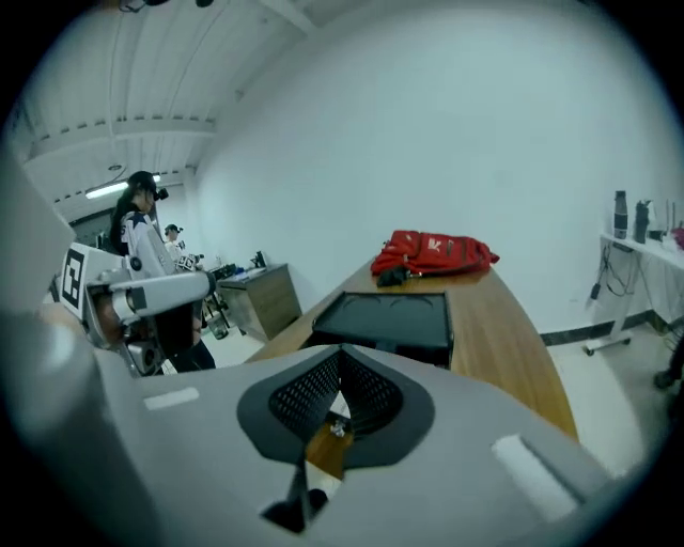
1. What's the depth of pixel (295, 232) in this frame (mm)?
about 1338 millimeters
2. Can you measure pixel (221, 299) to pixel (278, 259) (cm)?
about 146.3 centimeters
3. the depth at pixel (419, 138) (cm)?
about 67.4 centimeters
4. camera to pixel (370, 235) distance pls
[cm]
about 102.5 centimeters
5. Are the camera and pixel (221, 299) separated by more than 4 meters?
no
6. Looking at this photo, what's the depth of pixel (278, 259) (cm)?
about 159.0 centimeters
